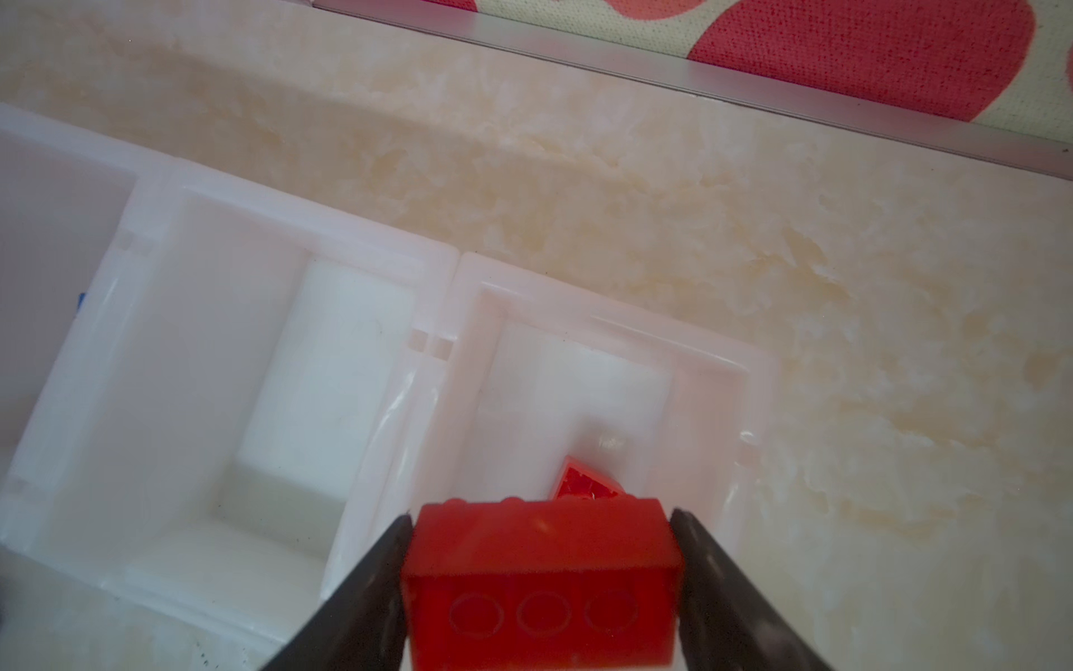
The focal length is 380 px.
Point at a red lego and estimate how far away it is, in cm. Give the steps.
Position in the image: (538, 583)
Opposite edges: (402, 587), (681, 578)
Apparent size = √((681 − 402)² + (587 − 578)²) = 279 px
True size ≈ 5.9 cm
Depth = focal length × true size / apparent size = 380 × 5.9 / 279 = 8.0 cm
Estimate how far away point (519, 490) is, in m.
0.200
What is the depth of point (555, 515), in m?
0.094
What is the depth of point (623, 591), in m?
0.082
